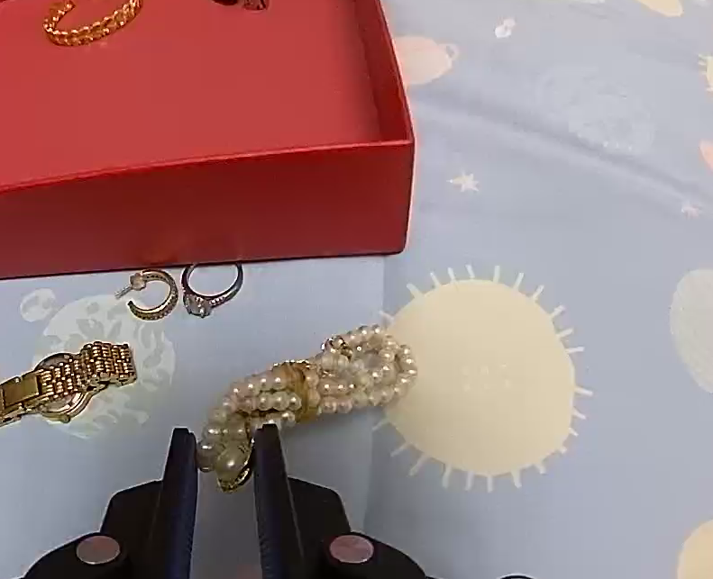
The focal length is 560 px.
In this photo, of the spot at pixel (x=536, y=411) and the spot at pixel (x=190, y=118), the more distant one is the spot at pixel (x=190, y=118).
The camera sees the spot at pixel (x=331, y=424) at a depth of 15.4 centimeters.
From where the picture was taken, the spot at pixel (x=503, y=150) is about 20.3 centimeters away.
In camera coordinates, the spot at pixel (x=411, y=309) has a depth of 17.2 centimeters.
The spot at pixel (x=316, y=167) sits 14.2 centimeters from the camera.
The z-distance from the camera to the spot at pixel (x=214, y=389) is 15.9 centimeters.
